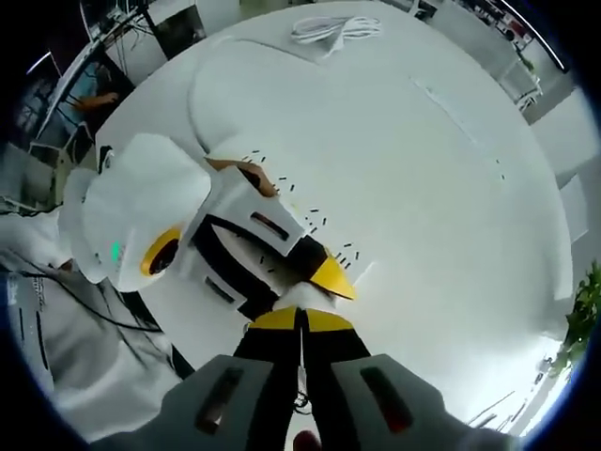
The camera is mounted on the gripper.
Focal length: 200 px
* **depth reading for the power strip at <310, 211>:** 19 cm
* **the white worktop at <423, 169> depth:** 23 cm
* **the spot at pixel <201, 91> depth value:** 25 cm
